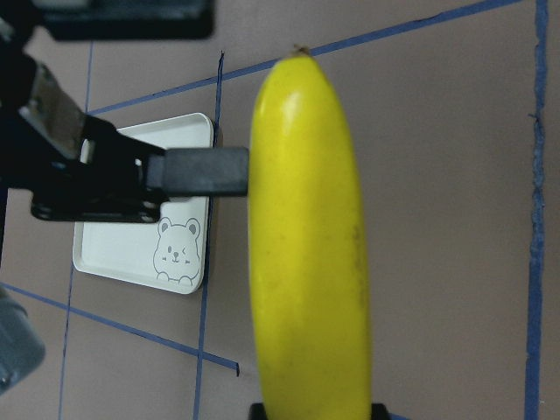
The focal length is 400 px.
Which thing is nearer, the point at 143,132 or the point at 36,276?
the point at 143,132

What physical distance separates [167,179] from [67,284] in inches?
29.76

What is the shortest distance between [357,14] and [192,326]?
0.463 meters

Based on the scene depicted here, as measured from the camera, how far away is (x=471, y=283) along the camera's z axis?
36.1 cm

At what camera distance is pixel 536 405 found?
0.324 m

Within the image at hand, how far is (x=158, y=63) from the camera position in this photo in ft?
2.267

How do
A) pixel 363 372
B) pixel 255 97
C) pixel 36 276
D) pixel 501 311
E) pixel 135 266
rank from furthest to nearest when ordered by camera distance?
pixel 36 276
pixel 135 266
pixel 255 97
pixel 501 311
pixel 363 372

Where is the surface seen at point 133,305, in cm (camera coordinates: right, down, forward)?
(-24.7, 16.3, 67.7)

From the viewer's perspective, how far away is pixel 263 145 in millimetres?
139

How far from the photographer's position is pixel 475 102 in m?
0.371

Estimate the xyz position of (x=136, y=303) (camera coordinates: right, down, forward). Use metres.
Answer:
(-0.241, 0.157, 0.673)

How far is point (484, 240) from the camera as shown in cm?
35.7

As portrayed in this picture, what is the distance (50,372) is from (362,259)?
0.931m

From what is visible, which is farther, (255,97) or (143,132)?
(143,132)

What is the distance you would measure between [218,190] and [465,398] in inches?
12.36

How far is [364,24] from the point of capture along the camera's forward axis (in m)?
0.451

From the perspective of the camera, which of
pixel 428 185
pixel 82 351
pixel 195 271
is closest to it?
pixel 428 185

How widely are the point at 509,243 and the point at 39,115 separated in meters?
0.351

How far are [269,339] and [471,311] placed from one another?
29.0cm

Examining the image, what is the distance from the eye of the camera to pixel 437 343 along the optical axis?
37.5 cm

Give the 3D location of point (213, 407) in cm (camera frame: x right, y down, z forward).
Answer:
(-9.0, 26.7, 54.3)

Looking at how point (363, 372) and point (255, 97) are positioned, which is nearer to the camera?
point (363, 372)

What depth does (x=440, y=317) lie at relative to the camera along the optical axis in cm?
37.5
